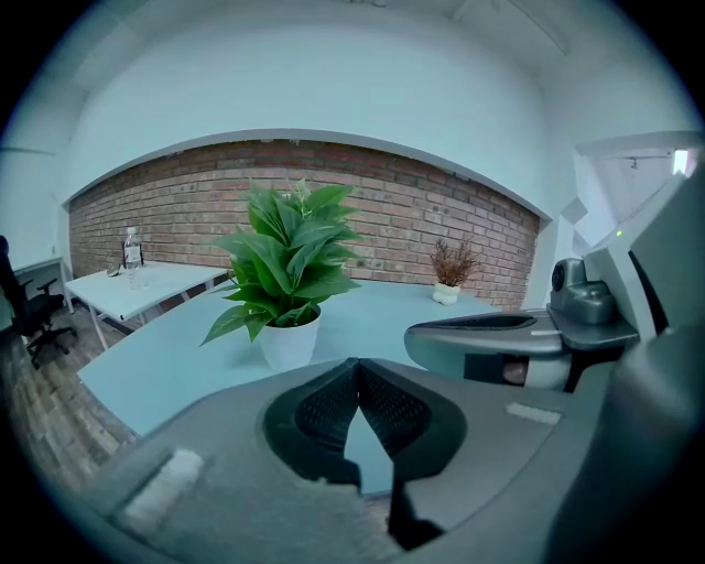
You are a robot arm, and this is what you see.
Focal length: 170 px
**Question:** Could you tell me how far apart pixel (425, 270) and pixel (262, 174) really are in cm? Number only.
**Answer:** 100

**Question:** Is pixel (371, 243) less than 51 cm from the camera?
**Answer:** no

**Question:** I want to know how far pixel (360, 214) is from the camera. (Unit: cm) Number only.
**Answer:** 79

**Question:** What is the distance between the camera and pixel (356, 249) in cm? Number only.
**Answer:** 83

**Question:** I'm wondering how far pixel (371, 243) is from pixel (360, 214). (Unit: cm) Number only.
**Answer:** 16

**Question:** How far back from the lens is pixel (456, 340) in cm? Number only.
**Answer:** 8

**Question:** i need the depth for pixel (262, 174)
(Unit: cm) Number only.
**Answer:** 68

